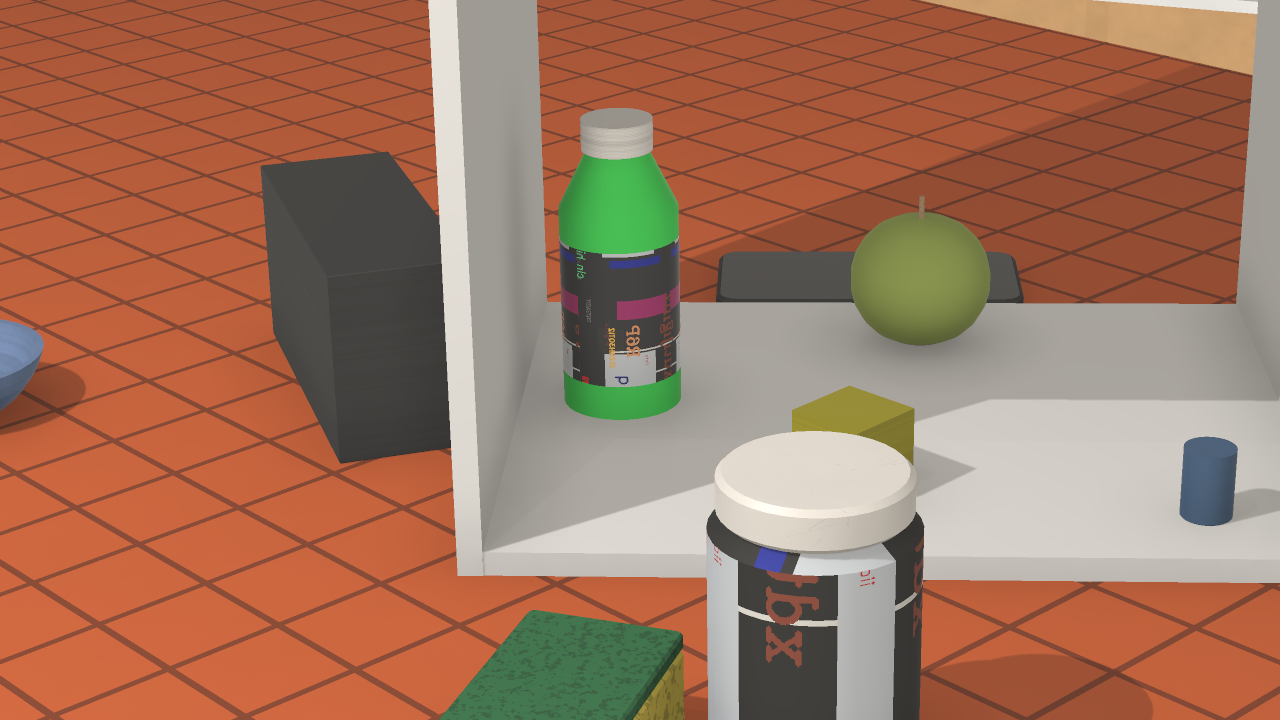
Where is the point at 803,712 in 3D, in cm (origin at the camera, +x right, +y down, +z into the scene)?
(5.1, 11.0, 80.3)

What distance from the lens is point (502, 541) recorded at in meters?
0.979

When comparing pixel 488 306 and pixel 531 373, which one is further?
pixel 531 373

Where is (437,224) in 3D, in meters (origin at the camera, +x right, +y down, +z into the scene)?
(-0.086, -0.058, 1.098)

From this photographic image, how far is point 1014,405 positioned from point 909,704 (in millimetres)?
295

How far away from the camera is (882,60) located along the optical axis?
1633 mm

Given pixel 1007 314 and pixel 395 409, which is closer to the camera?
pixel 395 409

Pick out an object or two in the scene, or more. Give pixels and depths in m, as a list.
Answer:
- block [360, 301]: 1.049 m
- cap [1208, 481]: 0.973 m

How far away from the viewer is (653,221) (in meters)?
1.056

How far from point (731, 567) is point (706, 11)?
3.294 ft

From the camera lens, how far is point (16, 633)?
36.95 inches

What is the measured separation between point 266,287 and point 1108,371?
0.417 metres

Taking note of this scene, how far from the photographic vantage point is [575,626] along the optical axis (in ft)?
2.822

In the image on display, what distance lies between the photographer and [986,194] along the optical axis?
1.382 metres

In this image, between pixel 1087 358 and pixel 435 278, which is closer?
pixel 435 278

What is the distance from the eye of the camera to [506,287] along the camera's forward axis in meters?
1.047

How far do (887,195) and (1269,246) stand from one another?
30.7 centimetres

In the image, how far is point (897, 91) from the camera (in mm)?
1567
